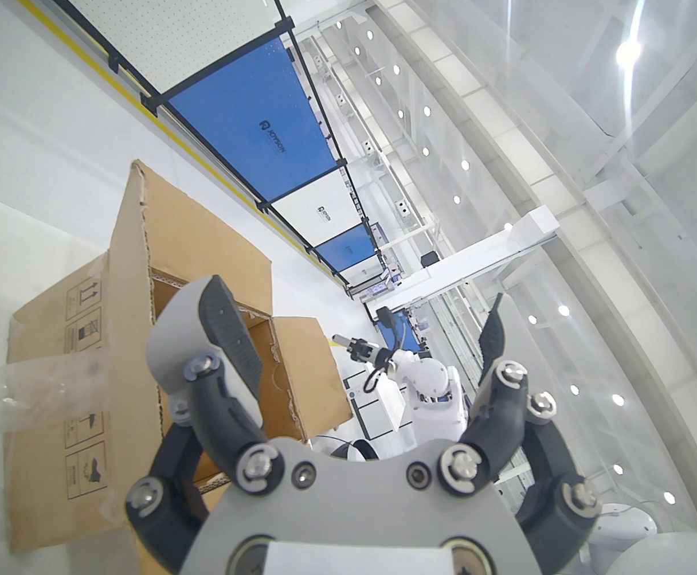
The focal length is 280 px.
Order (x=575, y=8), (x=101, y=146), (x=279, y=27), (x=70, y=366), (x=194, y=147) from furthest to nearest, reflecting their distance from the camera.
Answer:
1. (x=575, y=8)
2. (x=194, y=147)
3. (x=279, y=27)
4. (x=101, y=146)
5. (x=70, y=366)

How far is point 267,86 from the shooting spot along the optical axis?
6.747ft

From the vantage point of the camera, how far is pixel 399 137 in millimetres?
10003

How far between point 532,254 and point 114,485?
941.8cm

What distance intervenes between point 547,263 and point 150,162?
895.7 centimetres

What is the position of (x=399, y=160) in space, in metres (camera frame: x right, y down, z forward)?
(1.879, -4.722, 9.933)

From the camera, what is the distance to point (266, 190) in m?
3.040

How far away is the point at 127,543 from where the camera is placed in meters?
0.179

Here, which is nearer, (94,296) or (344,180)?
(94,296)

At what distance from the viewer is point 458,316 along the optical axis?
915.1 centimetres

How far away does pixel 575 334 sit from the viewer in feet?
24.179

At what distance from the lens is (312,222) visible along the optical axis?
12.696ft

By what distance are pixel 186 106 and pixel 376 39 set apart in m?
10.755

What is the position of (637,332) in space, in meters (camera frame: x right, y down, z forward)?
(6.691, 1.072, 5.644)

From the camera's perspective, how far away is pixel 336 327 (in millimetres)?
4294

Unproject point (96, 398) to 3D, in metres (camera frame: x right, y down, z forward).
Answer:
(-0.192, 0.084, 0.207)

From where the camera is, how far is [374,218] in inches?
371.51

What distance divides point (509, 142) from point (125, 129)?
8.231 metres

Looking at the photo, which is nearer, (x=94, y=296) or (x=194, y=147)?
(x=94, y=296)

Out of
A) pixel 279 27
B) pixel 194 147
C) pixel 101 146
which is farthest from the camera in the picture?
pixel 194 147

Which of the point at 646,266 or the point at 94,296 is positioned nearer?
the point at 94,296

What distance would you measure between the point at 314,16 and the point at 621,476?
17.290 m

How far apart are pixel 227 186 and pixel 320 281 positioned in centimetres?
223.8
